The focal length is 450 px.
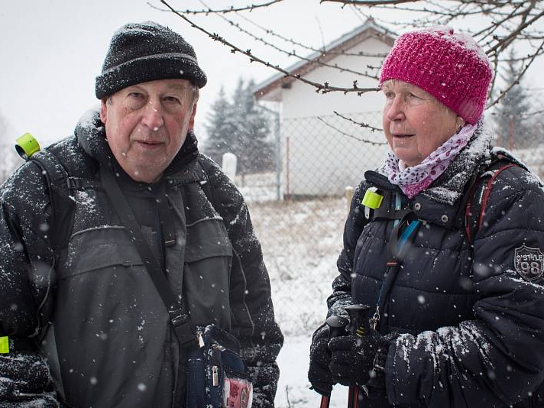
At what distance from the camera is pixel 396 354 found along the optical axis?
57.1 inches

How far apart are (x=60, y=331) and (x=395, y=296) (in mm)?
1212

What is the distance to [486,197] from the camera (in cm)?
148

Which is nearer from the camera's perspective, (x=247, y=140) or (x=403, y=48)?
(x=403, y=48)

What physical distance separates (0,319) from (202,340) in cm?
70

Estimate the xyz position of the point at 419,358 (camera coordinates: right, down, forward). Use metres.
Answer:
(0.46, 0.49, 1.41)

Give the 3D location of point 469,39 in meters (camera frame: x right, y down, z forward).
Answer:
(0.74, -0.62, 1.69)

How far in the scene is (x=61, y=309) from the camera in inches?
63.5

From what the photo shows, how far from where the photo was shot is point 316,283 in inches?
238

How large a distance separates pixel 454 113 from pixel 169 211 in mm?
1186

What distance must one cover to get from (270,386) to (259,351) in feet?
0.55

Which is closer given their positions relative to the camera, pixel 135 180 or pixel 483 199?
pixel 483 199

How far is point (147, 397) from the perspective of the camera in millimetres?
1646

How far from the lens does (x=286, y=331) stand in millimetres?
4586

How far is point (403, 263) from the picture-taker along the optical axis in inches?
64.0

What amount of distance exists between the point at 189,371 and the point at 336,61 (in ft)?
46.2

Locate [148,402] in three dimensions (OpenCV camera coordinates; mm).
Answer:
(-454, 730, 1651)

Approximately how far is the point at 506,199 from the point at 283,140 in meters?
13.0

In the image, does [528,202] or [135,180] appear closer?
[528,202]

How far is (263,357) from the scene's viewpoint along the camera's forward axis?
2.15 m

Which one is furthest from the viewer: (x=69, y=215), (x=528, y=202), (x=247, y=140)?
(x=247, y=140)

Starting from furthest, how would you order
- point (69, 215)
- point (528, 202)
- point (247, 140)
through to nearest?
point (247, 140)
point (69, 215)
point (528, 202)

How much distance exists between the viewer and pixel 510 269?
1347mm
